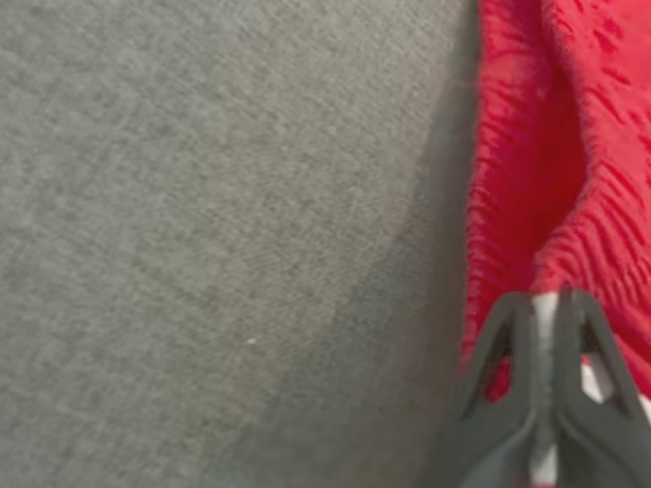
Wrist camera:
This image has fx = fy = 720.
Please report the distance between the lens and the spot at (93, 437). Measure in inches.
4.4 in.
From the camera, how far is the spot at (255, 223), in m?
0.131 m.
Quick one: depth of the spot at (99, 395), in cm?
11.4 cm.
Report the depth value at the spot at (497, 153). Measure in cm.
15.9 cm.
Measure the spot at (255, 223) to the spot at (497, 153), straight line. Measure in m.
0.059 m.
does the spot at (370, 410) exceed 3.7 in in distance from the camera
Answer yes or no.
Yes.
